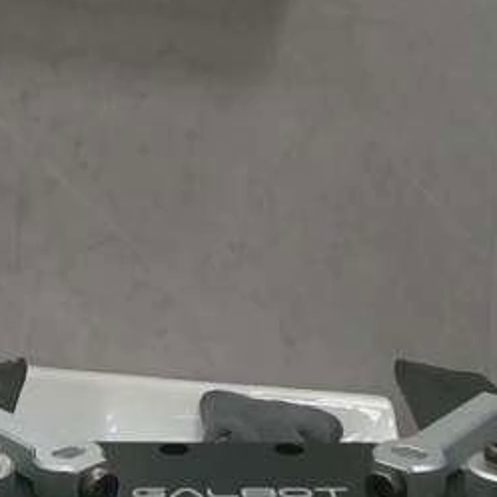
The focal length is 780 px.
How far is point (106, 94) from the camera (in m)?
0.641
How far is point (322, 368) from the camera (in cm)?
62.8
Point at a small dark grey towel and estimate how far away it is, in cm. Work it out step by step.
Pixel: (234, 418)
Edges: (200, 414), (337, 422)
Apparent size = sqrt((337 - 200)**2 + (422 - 414)**2) = 137 px
Real size ~ 9.9 cm
Depth = focal length * real size / apparent size = 780 * 9.9 / 137 = 56.4 cm
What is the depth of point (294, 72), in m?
0.640
